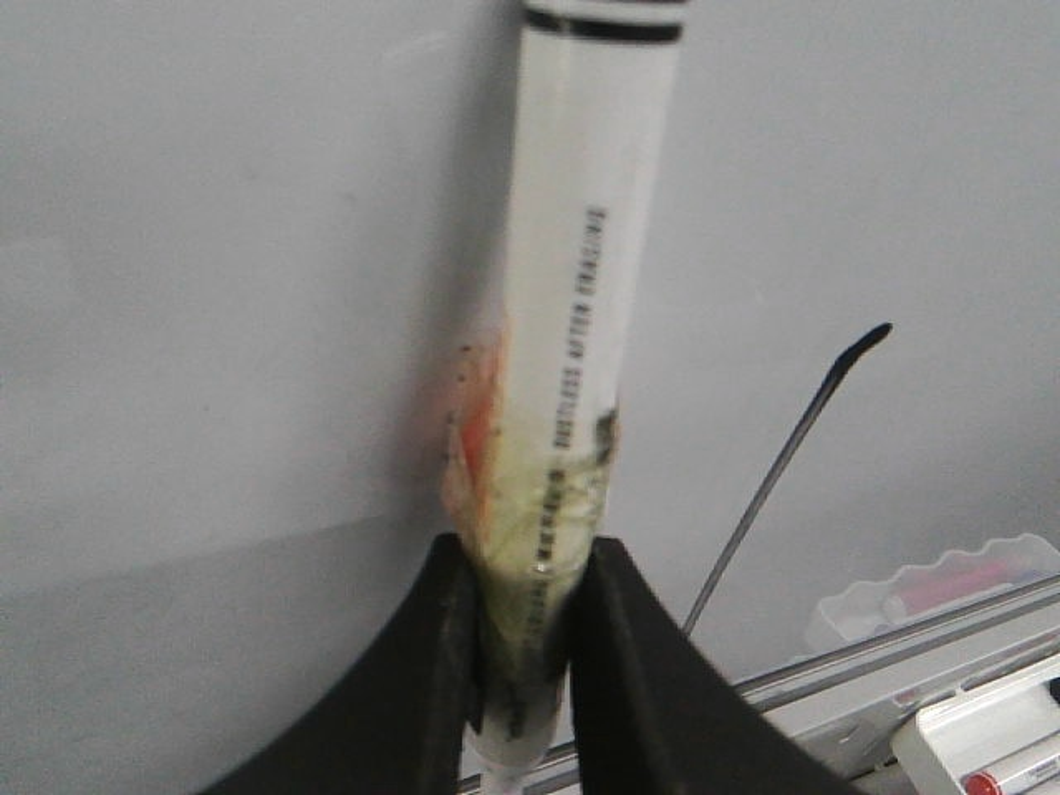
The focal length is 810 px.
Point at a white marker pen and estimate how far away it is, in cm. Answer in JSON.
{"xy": [598, 58], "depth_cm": 8.0}
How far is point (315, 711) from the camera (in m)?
0.072
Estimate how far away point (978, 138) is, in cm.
12.8
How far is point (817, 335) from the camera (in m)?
0.146
